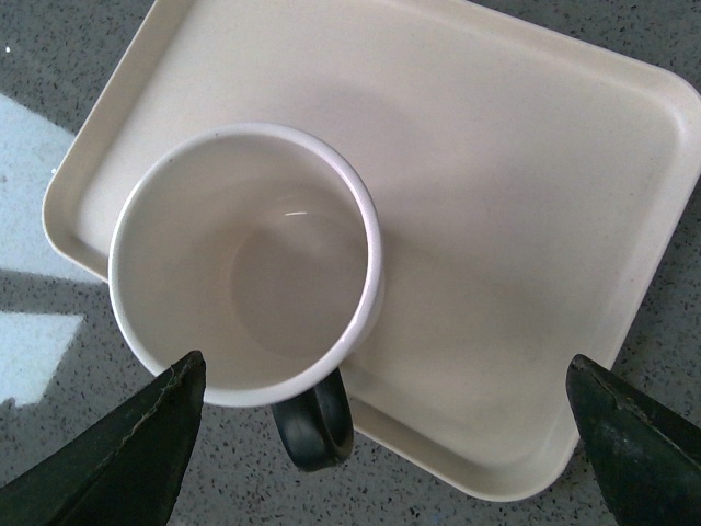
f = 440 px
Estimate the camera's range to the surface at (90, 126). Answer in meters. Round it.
approximately 0.25 m
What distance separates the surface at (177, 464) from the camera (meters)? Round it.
approximately 0.09 m
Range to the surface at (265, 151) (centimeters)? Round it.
approximately 16 cm
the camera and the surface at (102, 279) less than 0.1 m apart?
no
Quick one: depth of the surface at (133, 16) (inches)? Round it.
approximately 11 in
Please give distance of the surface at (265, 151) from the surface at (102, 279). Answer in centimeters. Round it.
approximately 14 cm
